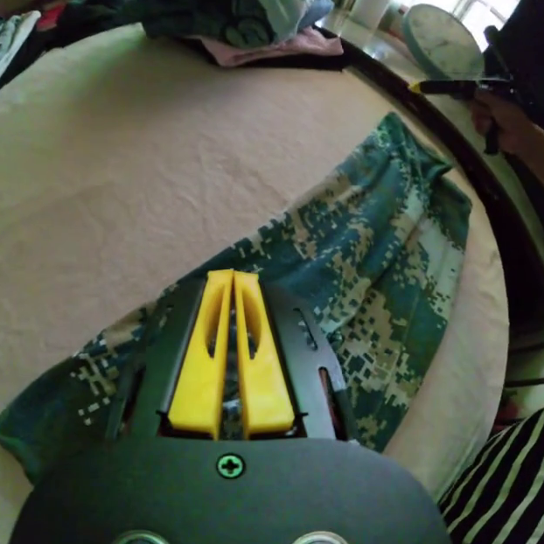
Q1. In the actual world, pixel (35, 179) is how far from pixel (402, 101)? Measure in millimeters.
A1. 757 millimeters

Q2. What's the range from the camera to pixel (210, 114)? Measure in millimeters.
A2. 288 millimeters

Q3. How far does pixel (402, 101) lie from the point of view of this shot? Measure in millimeters.
A3. 492 millimeters

Q4. Pixel (152, 115) is further than pixel (49, 457) by how much? Measure in millimeters.
A4. 151 millimeters

